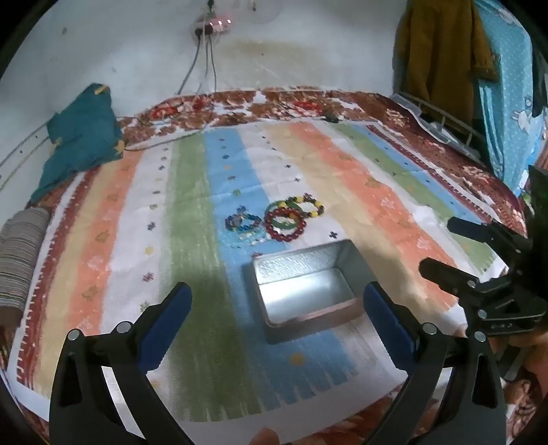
<question>What's the distance from my viewpoint to the spot at (x=151, y=327)? Use mm. No need to be exact.</question>
<answer>66</answer>
<question>I wonder if the spot at (x=458, y=227) is further away from the camera than the spot at (x=196, y=355). True or false?</question>
<answer>False.</answer>
<question>The spot at (x=370, y=195): less than 1200 millimeters from camera? True or false?</question>
<answer>True.</answer>
<question>How far from the camera would you say the spot at (x=423, y=320) is? Use mm. No need to be exact.</question>
<answer>245</answer>
<question>If I'm looking through this camera, how far away is the spot at (x=352, y=145)? Use mm. No need to be exact.</question>
<answer>674</answer>
<question>Please tell me the depth of the spot at (x=222, y=129) as seen from the camera. Use mm. No need to be exact.</question>
<answer>702</answer>
<question>Distance of the spot at (x=196, y=355) relative to the spot at (x=222, y=129)? Use mm. No need to be exact.</question>
<answer>718</answer>
